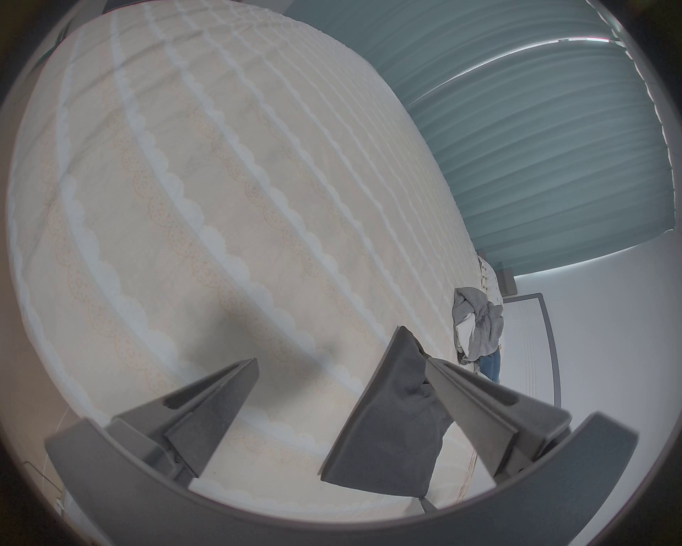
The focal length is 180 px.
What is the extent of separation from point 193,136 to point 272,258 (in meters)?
0.141

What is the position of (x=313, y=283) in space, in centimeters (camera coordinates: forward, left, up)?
(18.0, 2.6, -1.0)

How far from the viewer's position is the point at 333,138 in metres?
0.254

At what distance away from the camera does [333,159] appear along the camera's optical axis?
0.241 meters

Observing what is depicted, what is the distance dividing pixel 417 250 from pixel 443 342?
8.96 inches

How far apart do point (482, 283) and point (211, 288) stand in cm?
135.2

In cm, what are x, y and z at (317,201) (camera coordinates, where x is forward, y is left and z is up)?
(20.5, 2.6, 8.4)

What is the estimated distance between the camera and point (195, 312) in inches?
4.14

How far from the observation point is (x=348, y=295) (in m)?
0.208

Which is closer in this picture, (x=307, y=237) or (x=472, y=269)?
(x=307, y=237)

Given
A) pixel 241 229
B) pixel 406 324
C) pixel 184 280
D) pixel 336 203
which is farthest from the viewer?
pixel 406 324

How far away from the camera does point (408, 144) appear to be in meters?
0.567

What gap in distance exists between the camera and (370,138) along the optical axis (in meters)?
0.343

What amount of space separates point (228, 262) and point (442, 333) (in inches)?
17.19

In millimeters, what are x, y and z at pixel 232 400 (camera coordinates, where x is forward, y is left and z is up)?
(66, 49, -58)

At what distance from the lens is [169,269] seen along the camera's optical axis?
0.098m

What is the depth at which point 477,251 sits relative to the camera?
145.1 cm

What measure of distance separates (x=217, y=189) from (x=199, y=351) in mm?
128

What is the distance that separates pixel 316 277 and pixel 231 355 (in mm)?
103

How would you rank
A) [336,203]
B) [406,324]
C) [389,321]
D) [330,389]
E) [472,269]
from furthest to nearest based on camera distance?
[472,269]
[406,324]
[389,321]
[336,203]
[330,389]

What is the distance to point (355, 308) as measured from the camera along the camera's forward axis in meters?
0.212

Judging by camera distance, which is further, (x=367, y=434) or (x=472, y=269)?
(x=472, y=269)

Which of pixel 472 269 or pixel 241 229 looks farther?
pixel 472 269
